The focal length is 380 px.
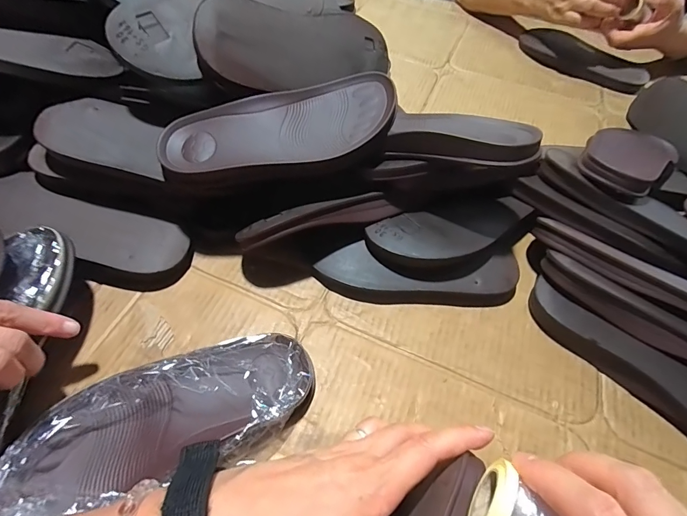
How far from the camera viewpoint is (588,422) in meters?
0.302

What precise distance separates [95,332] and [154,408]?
0.305ft

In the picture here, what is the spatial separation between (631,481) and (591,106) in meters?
0.569

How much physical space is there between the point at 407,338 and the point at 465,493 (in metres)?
0.132

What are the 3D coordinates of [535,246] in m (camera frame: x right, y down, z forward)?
(0.199, -0.012, 0.400)

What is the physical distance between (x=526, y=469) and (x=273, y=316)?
0.210 meters

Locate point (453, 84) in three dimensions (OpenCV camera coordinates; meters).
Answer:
(0.167, -0.264, 0.578)

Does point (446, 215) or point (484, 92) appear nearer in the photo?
point (446, 215)

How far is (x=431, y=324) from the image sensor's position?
1.102 feet

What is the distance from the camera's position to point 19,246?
276 millimetres

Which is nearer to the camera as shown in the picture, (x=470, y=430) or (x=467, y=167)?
(x=470, y=430)

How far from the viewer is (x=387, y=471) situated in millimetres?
204

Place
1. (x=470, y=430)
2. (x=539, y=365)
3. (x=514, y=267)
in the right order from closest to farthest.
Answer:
(x=470, y=430), (x=539, y=365), (x=514, y=267)

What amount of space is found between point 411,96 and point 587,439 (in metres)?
0.456

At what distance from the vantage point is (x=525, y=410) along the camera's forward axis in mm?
302

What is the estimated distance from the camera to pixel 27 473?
22.9cm

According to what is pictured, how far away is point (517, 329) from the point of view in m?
0.342

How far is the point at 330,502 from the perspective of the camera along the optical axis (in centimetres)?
18.8

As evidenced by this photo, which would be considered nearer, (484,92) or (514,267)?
(514,267)

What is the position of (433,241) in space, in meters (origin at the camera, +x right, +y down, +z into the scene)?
(0.078, -0.014, 0.333)

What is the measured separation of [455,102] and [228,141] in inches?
14.58

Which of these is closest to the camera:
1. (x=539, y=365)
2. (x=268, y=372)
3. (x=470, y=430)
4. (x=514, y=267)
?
(x=470, y=430)

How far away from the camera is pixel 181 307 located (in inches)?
12.75
